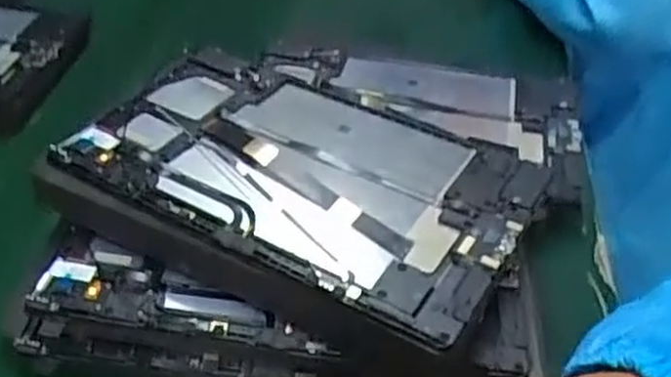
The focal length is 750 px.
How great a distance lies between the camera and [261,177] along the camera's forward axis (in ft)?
1.322

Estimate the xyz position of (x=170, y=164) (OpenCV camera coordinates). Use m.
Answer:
(-0.091, -0.013, 0.405)

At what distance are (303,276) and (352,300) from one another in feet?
0.089

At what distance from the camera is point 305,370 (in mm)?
356

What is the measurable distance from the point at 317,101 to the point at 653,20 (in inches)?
12.53

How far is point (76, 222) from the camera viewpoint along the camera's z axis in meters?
0.398

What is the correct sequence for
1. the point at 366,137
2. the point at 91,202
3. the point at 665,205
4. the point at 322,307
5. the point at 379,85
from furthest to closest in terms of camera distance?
the point at 665,205
the point at 379,85
the point at 366,137
the point at 91,202
the point at 322,307

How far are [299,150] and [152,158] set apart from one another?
0.269ft

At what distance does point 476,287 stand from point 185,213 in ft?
0.480

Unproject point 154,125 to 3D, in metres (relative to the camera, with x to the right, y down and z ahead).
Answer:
(-0.106, -0.037, 0.432)

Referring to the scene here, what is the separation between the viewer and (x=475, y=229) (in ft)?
1.240

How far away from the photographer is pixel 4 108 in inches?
21.94

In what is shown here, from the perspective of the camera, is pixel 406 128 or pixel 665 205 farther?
pixel 665 205

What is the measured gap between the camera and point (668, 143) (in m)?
0.887

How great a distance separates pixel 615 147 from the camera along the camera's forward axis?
0.851m

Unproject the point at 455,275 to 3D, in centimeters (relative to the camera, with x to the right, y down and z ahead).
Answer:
(5.6, 4.1, 35.2)

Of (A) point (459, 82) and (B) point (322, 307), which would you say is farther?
(A) point (459, 82)

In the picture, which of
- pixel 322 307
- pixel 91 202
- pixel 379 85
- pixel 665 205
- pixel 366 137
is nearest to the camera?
pixel 322 307

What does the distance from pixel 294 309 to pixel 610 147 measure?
595 millimetres

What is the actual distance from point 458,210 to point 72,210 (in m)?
0.204

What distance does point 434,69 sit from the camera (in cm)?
58.9

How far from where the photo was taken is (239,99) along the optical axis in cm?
46.2

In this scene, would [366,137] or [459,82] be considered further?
[459,82]
